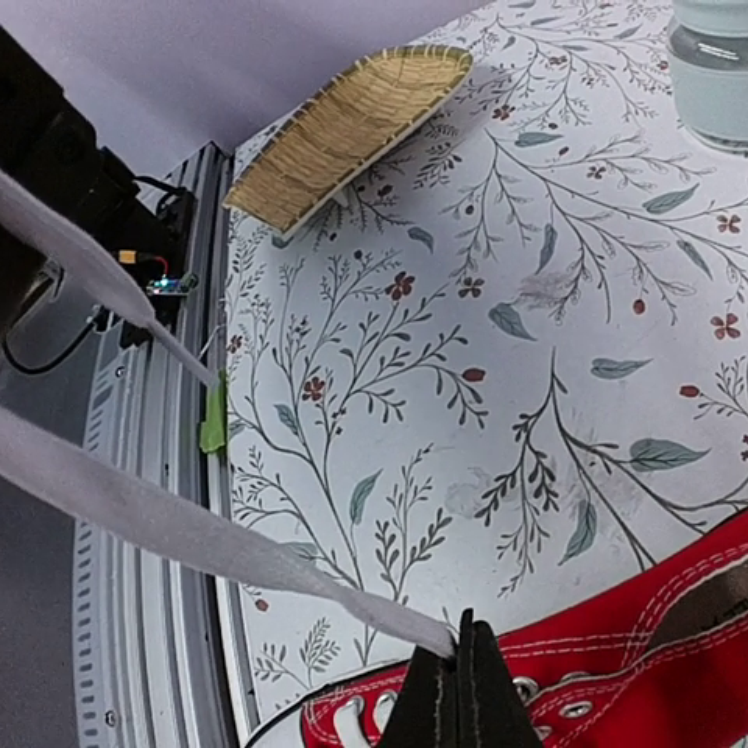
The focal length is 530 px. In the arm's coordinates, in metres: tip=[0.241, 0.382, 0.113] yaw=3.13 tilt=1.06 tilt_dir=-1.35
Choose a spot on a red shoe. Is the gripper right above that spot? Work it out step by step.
Red shoe: at (689, 653)
Going straight down, the gripper lands at: (523, 650)
Error right in the picture ~ 0.044 m
Error up in the picture ~ -0.006 m
Picture right, in the arm's axes = (cos(yaw), sin(yaw)) = (cos(3.13), sin(3.13)) = (-1.000, 0.012)
Picture up, in the arm's axes = (-sin(yaw), cos(yaw)) = (-0.012, -1.000)
Move = error right * picture right + error up * picture up = 0.044 * (-1.000, 0.012) + (-0.006) * (-0.012, -1.000) = (-0.044, 0.007) m
Target = tip + move = (0.241, 0.382) + (-0.044, 0.007) = (0.197, 0.389) m
Distance to move = sqrt((-0.044)**2 + 0.007**2) = 0.045 m
Lined up (within 0.02 m)? 0.045 >= 0.02, so no
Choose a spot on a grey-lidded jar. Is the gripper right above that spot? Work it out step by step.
Grey-lidded jar: at (737, 58)
Going straight down, the gripper lands at: (523, 650)
Error right in the picture ~ 0.140 m
Error up in the picture ~ 0.232 m
Picture right, in the arm's axes = (cos(yaw), sin(yaw)) = (cos(3.13), sin(3.13)) = (-1.000, 0.012)
Picture up, in the arm's axes = (-sin(yaw), cos(yaw)) = (-0.012, -1.000)
Move = error right * picture right + error up * picture up = 0.140 * (-1.000, 0.012) + 0.232 * (-0.012, -1.000) = (-0.143, -0.230) m
Target = tip + move = (0.241, 0.382) + (-0.143, -0.230) = (0.098, 0.152) m
Distance to move = sqrt((-0.143)**2 + (-0.230)**2) = 0.271 m
Lined up (within 0.02 m)? 0.271 >= 0.02, so no
